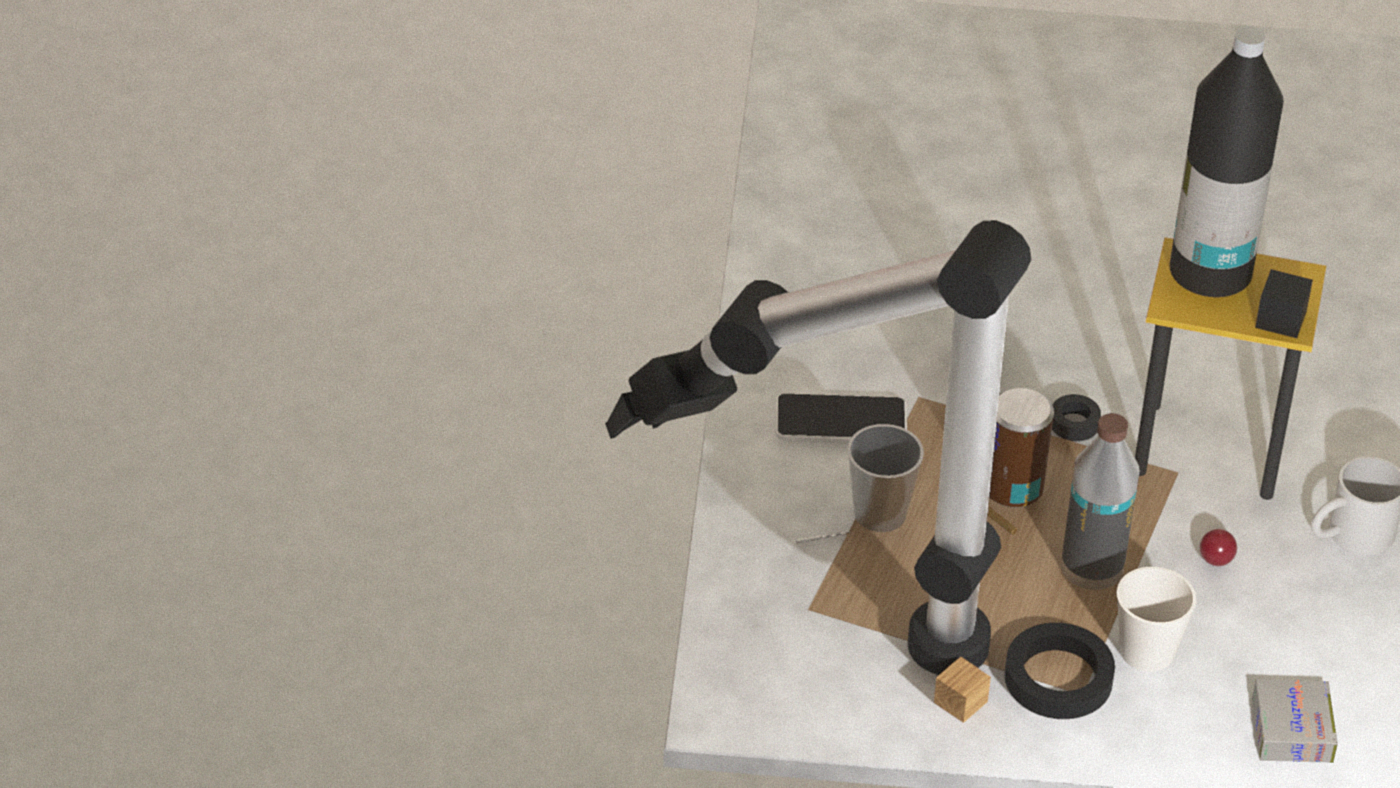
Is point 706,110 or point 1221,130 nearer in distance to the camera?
point 1221,130

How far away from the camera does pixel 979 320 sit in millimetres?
3238

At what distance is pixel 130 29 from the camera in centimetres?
572.2

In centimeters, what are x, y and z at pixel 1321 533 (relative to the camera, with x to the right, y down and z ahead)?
(65.6, 14.7, 367.7)

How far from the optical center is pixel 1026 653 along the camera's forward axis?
356.1cm

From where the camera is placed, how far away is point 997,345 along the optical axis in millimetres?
3268

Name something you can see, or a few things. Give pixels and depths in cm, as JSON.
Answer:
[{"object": "block", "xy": [962, 689], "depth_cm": 349.5}, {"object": "ball", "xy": [1218, 547], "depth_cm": 365.2}]

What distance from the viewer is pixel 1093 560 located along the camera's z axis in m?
3.620

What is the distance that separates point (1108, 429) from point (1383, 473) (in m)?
0.364

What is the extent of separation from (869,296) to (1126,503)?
17.94 inches

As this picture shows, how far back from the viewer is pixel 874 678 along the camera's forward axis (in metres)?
3.555

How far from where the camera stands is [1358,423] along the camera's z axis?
3.841 m

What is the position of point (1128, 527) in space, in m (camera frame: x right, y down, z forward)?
(0.444, 0.138, 3.607)

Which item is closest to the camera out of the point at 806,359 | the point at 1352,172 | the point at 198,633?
the point at 806,359

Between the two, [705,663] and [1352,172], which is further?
[1352,172]

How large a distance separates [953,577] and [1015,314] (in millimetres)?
576

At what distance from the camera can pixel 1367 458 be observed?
145.37 inches

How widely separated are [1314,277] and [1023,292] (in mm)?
424
